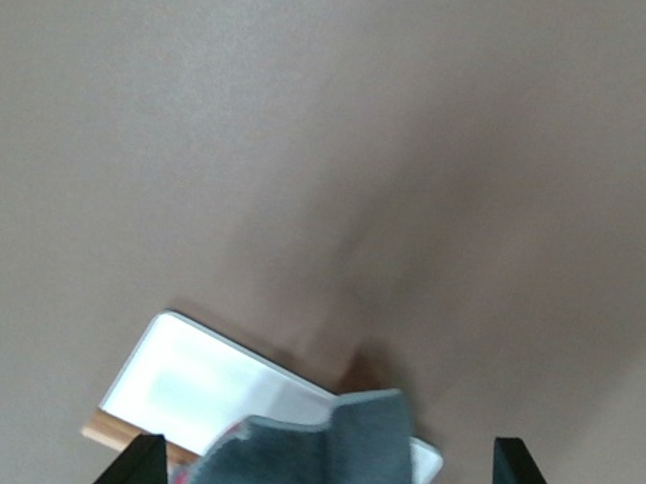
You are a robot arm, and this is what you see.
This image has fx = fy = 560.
Input: Please tell me the depth of the tray at (190, 383) as seen from the camera. Tell me briefly.
Output: 405 millimeters.
Input: Tell me the distance between the camera and the point at (66, 411). Tell me briefly.
Output: Roughly 412 millimeters.
Input: Has the point at (167, 370) got more than 200 millimeters of space between it and the camera? Reply YES or NO.
Output: YES.
Input: What distance separates the point at (613, 406) from the camera? Answer in a sentence.
Output: I'd estimate 422 millimeters.
Input: Looking at this photo, what's the depth of the point at (470, 430)? Answer in a sentence.
Output: I'd estimate 425 millimeters.
Input: Distance, the tray at (190, 383) to the point at (420, 303)? Tell me briefly.
Output: roughly 174 millimeters
